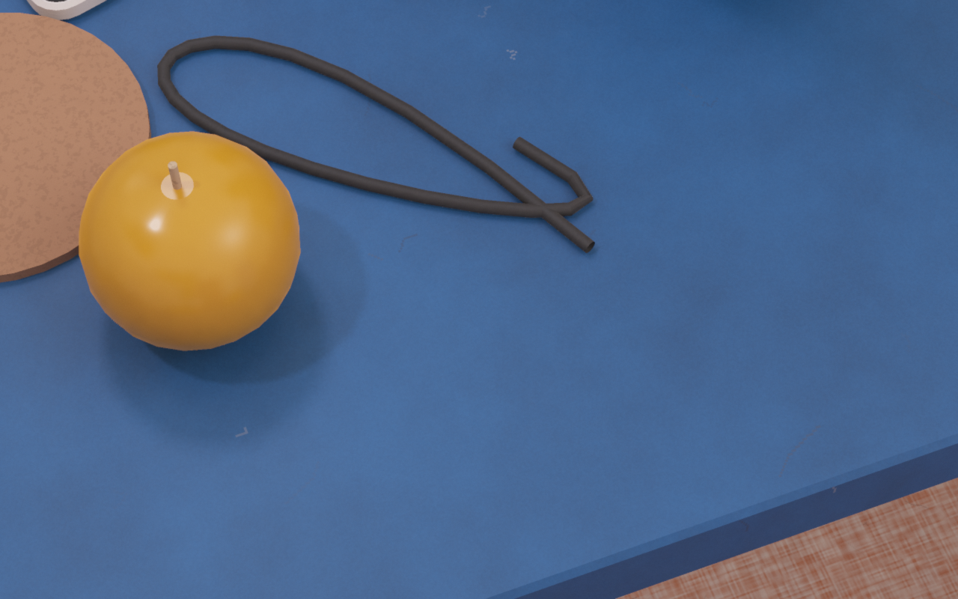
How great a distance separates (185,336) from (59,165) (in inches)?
3.55

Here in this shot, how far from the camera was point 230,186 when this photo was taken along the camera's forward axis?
1.994ft

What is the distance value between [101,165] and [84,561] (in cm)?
12.8

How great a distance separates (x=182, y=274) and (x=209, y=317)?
1.6 centimetres

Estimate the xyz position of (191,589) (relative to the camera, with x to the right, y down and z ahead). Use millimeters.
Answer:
(-78, 79, 607)

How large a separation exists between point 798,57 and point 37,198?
23.8cm

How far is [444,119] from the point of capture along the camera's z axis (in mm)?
685

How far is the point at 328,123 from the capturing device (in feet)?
2.25

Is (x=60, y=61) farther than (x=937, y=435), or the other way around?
(x=60, y=61)

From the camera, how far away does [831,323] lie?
0.65 metres

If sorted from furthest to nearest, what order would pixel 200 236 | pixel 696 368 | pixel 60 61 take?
1. pixel 60 61
2. pixel 696 368
3. pixel 200 236

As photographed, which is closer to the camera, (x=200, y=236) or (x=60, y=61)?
(x=200, y=236)

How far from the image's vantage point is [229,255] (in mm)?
603

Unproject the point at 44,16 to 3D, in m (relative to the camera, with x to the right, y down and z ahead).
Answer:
(-0.137, -0.089, 0.701)

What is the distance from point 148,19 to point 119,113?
40 millimetres

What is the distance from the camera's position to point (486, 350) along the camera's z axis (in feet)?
2.11

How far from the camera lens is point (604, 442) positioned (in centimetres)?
62.8

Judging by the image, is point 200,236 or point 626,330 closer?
point 200,236

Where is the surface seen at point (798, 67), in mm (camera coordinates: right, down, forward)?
(99, -72, 693)

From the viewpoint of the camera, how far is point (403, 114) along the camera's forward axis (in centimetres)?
68.3

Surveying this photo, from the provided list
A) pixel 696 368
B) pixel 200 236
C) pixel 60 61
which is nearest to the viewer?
pixel 200 236

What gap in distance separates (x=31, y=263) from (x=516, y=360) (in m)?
0.15

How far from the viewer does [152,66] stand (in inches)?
27.41
